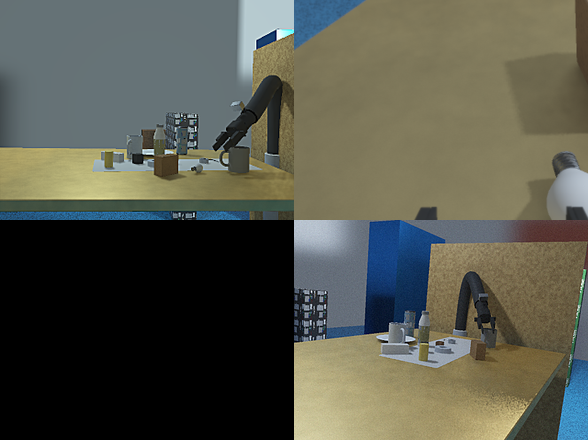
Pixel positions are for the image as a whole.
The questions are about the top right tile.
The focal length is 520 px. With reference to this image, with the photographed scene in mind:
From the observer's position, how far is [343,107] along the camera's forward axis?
0.390 metres

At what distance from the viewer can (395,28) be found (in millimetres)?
468

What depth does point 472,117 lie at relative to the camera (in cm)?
35.2

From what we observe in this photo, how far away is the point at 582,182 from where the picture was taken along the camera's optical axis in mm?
247

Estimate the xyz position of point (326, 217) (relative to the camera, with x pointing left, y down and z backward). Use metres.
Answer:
(0.066, 0.062, -0.308)

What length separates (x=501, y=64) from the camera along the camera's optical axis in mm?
395

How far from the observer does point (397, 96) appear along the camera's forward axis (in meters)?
0.388

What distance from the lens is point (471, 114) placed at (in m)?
0.355

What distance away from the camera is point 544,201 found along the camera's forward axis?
0.931ft
